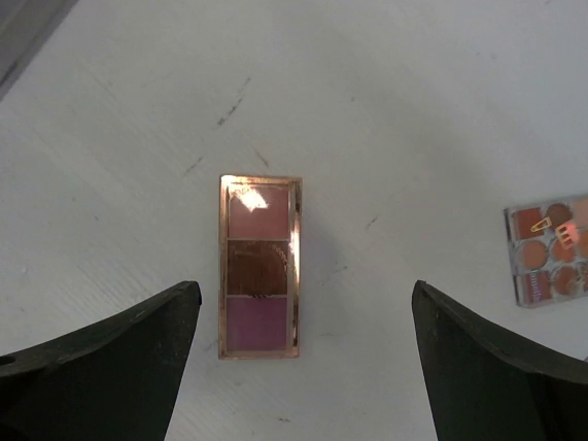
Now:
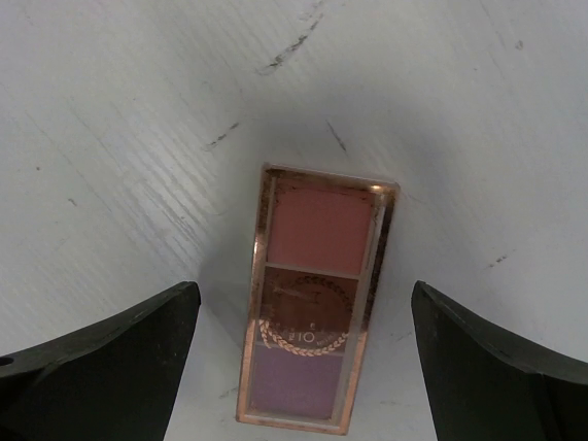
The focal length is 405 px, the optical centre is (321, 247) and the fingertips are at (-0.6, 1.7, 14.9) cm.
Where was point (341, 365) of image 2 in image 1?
[286, 303]
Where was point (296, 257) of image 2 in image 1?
[246, 231]
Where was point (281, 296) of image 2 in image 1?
[240, 257]
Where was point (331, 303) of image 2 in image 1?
[273, 259]
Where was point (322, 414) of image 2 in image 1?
[279, 345]
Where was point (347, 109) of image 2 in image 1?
[265, 142]
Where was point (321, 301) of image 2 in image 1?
[267, 258]
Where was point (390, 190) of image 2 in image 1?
[297, 181]
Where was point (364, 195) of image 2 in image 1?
[282, 185]
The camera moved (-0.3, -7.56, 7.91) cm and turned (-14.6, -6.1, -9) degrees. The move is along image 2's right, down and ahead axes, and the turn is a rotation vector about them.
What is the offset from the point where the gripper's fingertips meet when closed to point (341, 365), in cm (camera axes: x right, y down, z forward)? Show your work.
Same point in image 1: (286, 303)
Lens distortion: small
With the camera's turn undone = (286, 303) rotated by (14.6, 6.1, 9) degrees = (329, 197)
Shift in y = 197 - 365 = -168 px
Pixels from centre = 197 - 247 = -50 px
Depth = (focal length * move down - pixels from centre * move ahead) / shift = (405 * (-7.56) - (-50) * 7.91) / (-168) = (-3061.8 - (-395.5)) / (-168) = -2666.3 / (-168) = 15.9 cm
Right of the camera = (x - centre x) * depth / focal length = (341 - 321) * 15.9 / 405 = 0.8 cm
Down from the camera = (y - centre y) * depth / focal length = (365 - 247) * 15.9 / 405 = 4.6 cm
Offset = (right, down, depth) - fingertips = (0.8, 4.6, 15.9) - (-0.6, 1.7, 14.9) = (1.4, 2.9, 1.0) cm
Between the fingers? no
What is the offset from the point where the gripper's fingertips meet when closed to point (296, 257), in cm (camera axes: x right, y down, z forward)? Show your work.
Same point in image 1: (246, 231)
Lens distortion: small
With the camera's turn undone = (246, 231) rotated by (14.6, 6.1, 9) degrees = (299, 117)
Shift in y = 117 - 257 = -140 px
Pixels from centre = 117 - 247 = -130 px
Depth = (focal length * move down - pixels from centre * move ahead) / shift = (405 * (-7.56) - (-130) * 7.91) / (-140) = (-3061.8 - (-1028.3)) / (-140) = -2033.5 / (-140) = 14.5 cm
Right of the camera = (x - centre x) * depth / focal length = (296 - 321) * 14.5 / 405 = -0.9 cm
Down from the camera = (y - centre y) * depth / focal length = (257 - 247) * 14.5 / 405 = 0.4 cm
Offset = (right, down, depth) - fingertips = (-0.9, 0.4, 14.5) - (-0.6, 1.7, 14.9) = (-0.3, -1.3, -0.4) cm
Between the fingers? maybe
